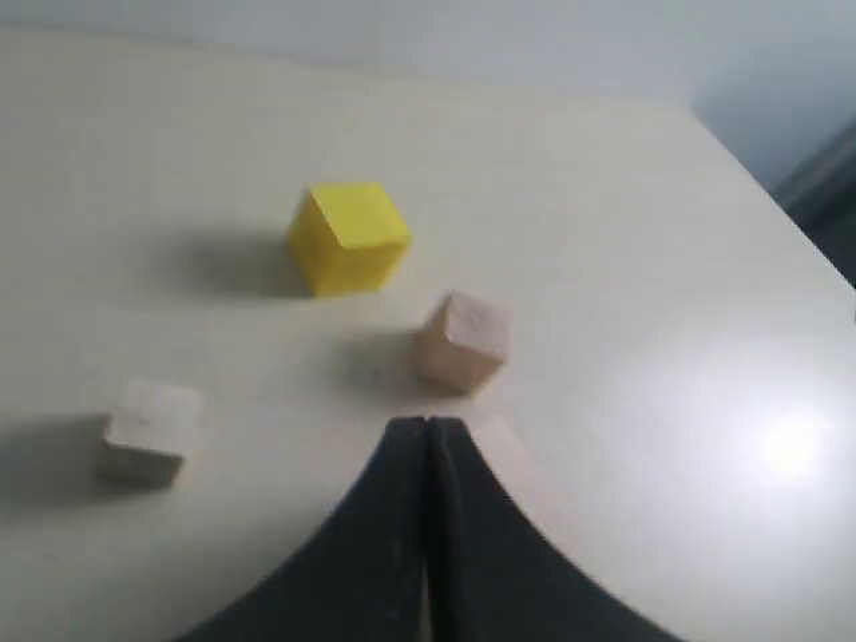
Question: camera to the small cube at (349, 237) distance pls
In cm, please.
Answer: ~43.2 centimetres

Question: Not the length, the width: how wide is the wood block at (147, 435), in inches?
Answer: ~1.5 inches

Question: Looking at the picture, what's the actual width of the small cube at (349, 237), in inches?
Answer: ~3.5 inches

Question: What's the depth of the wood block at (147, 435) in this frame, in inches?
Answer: ~12.6 inches

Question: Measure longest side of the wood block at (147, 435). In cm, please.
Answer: ~5.3 centimetres

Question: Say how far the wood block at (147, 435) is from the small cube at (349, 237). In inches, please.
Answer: ~6.9 inches

